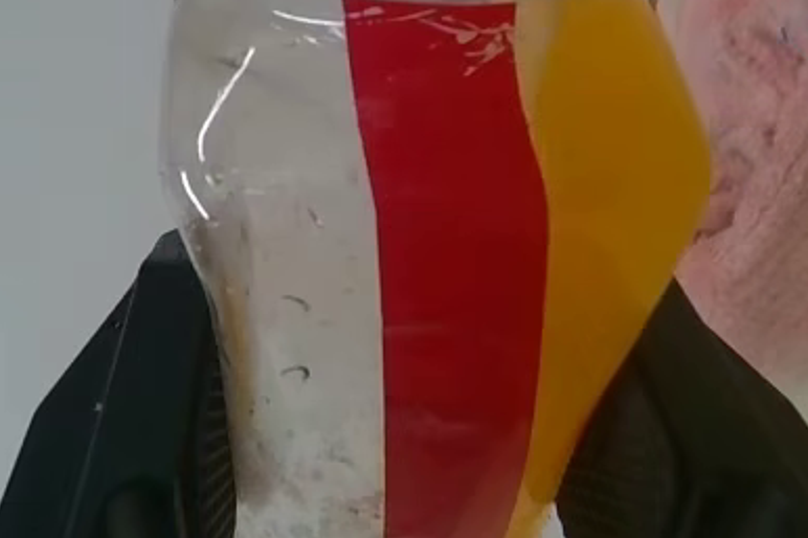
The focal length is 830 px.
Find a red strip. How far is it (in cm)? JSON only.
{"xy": [486, 296], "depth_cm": 6.2}
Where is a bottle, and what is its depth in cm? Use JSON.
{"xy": [436, 327], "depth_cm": 6.3}
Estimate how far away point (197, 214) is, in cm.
7.1
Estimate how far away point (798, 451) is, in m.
0.063
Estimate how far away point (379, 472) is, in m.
0.070
